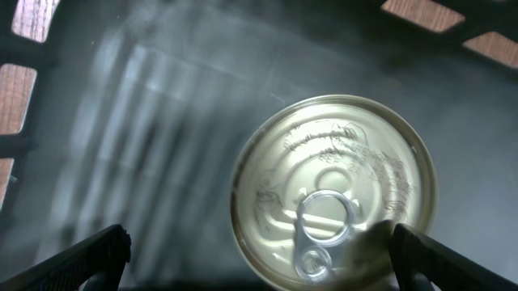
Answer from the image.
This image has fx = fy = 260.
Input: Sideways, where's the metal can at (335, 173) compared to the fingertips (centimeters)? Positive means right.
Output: 3.6
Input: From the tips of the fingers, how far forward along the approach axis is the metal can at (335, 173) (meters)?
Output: 0.032
